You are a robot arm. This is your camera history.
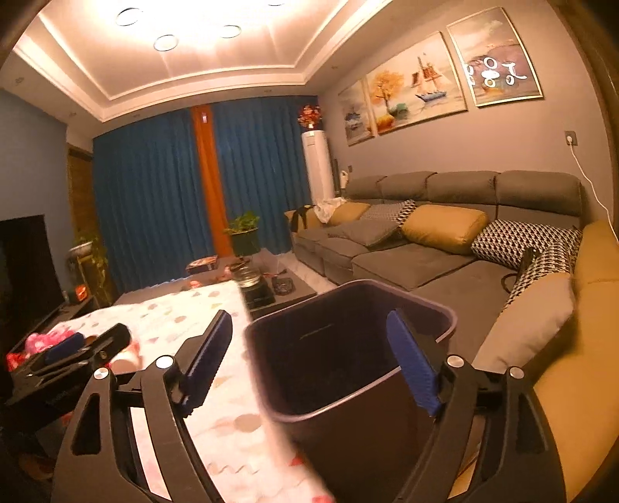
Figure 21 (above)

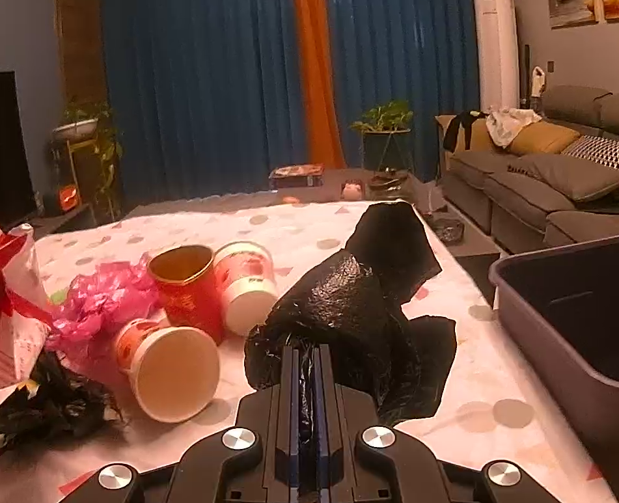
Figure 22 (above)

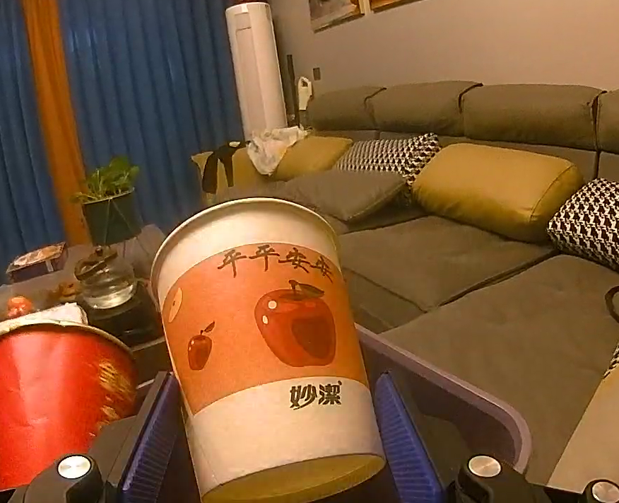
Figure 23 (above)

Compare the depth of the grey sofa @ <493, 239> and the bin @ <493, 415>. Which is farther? the grey sofa
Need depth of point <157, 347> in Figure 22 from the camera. 0.25m
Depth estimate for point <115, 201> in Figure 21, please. 2.49m
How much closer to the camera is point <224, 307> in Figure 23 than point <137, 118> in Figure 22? 3.02m
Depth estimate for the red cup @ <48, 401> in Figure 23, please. 0.14m
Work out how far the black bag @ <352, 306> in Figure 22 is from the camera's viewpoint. 0.14m
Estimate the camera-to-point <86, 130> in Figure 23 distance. 2.77m
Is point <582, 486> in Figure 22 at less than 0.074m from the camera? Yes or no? no
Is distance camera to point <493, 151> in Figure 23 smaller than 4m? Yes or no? yes
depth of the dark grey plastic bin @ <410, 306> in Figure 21 0.30m
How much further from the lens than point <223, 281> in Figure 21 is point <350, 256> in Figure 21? 0.32m
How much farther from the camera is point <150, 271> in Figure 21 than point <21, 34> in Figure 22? 1.12m
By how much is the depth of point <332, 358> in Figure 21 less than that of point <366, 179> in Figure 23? 1.41m
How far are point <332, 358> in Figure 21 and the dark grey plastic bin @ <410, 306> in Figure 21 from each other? 0.18m
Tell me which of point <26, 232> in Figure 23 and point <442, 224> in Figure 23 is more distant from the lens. point <26, 232> in Figure 23
